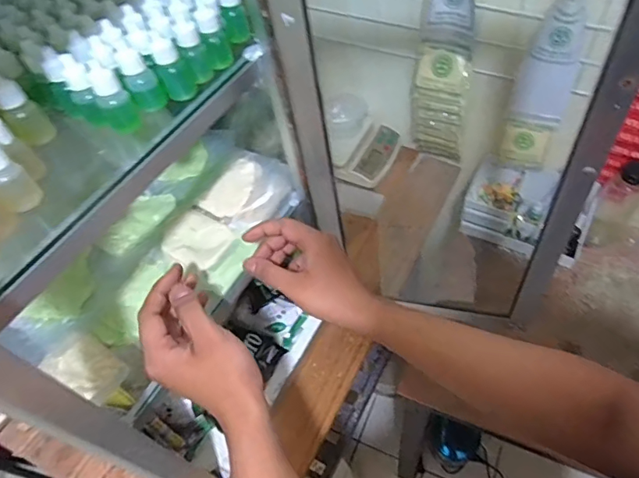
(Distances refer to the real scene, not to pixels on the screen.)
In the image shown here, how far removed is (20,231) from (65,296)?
0.192 meters

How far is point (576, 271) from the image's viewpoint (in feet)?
2.827

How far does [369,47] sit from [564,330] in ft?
2.011

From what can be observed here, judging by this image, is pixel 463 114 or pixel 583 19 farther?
pixel 463 114

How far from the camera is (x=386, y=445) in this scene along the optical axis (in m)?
1.462

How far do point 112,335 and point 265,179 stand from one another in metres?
0.235

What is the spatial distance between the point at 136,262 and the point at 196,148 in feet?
0.515

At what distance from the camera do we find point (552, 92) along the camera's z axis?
2.400ft

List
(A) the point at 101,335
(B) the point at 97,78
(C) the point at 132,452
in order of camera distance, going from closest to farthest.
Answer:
(B) the point at 97,78, (C) the point at 132,452, (A) the point at 101,335

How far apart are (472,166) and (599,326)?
14.90 inches

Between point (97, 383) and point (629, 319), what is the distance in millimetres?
810

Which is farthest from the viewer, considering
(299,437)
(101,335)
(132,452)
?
(299,437)

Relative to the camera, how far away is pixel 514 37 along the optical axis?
720 mm

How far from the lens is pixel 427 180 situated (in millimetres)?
975

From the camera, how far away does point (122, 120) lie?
37.4 cm

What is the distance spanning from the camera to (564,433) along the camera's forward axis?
1.277ft

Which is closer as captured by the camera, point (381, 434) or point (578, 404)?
point (578, 404)

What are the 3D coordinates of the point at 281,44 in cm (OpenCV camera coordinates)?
(-3.2, -16.6, 40.3)

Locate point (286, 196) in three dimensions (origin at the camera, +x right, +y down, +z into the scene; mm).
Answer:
(-40, -54, 595)

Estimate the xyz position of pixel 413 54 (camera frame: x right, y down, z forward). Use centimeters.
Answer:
(16.9, -32.9, 82.1)

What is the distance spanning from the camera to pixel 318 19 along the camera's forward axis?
837 mm

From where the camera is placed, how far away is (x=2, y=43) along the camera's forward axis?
0.393 metres

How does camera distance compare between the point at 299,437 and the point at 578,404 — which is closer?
the point at 578,404
